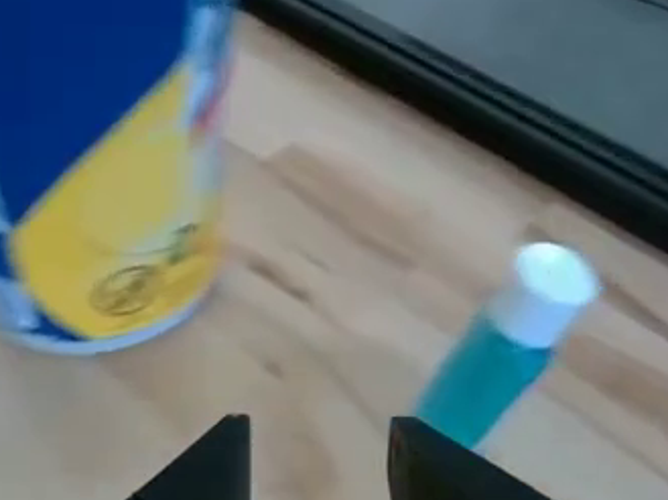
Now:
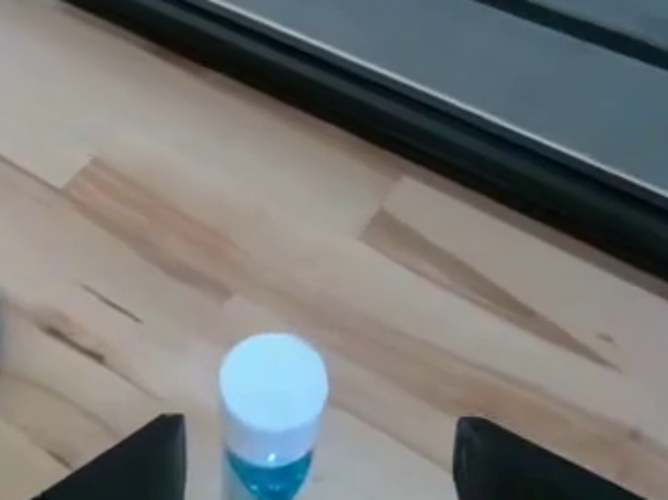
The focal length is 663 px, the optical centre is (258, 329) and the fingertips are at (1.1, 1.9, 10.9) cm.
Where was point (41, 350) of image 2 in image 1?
[253, 285]
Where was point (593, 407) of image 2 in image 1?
out of view
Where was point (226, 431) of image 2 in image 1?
[505, 310]
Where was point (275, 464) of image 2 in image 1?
[531, 345]
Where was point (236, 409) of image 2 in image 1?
[533, 284]
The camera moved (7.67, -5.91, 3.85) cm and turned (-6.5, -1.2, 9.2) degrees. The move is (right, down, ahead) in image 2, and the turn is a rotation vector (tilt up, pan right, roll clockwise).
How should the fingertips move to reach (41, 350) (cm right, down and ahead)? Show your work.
Match in image 1: (253, 285)
Lens distortion: small
Without the rotation = (253, 285) rotated by (6.5, 1.2, -9.2) degrees = (254, 209)
Disparity in x = 254 - 41 = 213 px
Pixels from centre = 254 - 258 = -4 px
Depth = (focal length * move right - pixels from centre * move ahead) / disparity = (663 * 7.67 - (-4) * 3.85) / 213 = (5085.21 - (-15.4)) / 213 = 5100.61 / 213 = 23.9 cm
Right of the camera = (x - centre x) * depth / focal length = (41 - 258) * 23.9 / 663 = -7.8 cm
Down from the camera = (y - centre y) * depth / focal length = (350 - 329) * 23.9 / 663 = 0.8 cm
Offset = (right, down, depth) - fingertips = (-7.8, 0.8, 23.9) - (1.1, 1.9, 10.9) = (-8.9, -1.1, 13.0) cm
Between the fingers? no
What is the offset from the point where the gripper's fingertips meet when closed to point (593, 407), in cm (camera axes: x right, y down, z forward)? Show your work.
Match in image 1: out of view, so can't triangulate
Depth ~ 22.4 cm
Right of the camera = (x - centre x) * depth / focal length = (593 - 258) * 22.4 / 663 = 11.3 cm
Down from the camera = (y - centre y) * depth / focal length = (407 - 329) * 22.4 / 663 = 2.6 cm
Offset = (right, down, depth) - fingertips = (11.3, 2.6, 22.4) - (1.1, 1.9, 10.9) = (10.2, 0.7, 11.5) cm
Between the fingers? no
